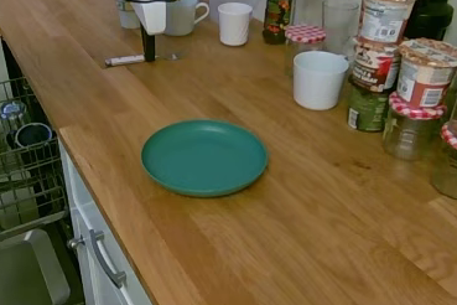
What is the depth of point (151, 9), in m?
0.923
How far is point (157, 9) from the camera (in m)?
0.926
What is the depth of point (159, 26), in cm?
94.3
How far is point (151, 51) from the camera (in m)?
1.064
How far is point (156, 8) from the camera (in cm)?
92.5
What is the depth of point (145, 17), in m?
0.927
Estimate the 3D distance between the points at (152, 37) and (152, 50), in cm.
3.2
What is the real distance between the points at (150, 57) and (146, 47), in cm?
2.9
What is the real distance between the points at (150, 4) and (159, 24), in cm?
4.2
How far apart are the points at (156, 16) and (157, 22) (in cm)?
1.3
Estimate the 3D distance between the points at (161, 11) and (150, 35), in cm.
11.1
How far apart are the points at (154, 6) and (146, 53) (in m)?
0.160
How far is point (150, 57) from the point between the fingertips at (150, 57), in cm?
1.1
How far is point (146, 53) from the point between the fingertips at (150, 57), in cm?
2.2
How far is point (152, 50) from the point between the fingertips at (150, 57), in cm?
2.8
